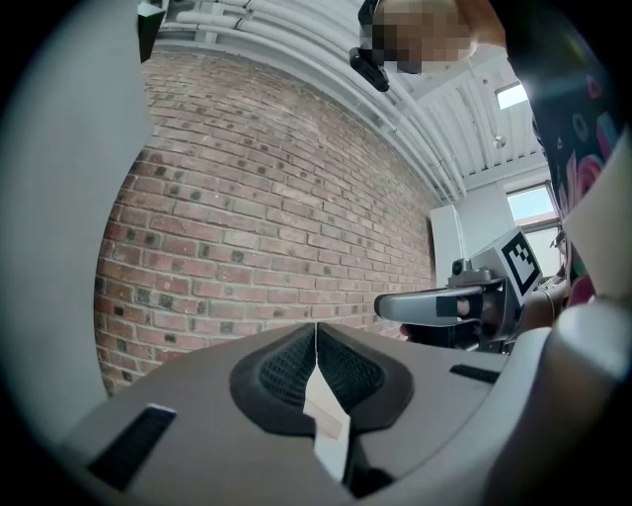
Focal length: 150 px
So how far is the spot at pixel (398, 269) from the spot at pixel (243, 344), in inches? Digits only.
45.1
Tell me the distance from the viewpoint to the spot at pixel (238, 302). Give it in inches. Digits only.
17.9
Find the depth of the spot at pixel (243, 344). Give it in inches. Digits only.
2.8
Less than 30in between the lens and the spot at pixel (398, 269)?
No.
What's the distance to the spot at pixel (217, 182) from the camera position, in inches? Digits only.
18.2
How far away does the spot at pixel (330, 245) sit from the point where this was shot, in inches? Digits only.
27.5
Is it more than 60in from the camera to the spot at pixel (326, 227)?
No.
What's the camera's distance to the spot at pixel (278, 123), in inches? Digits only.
25.1
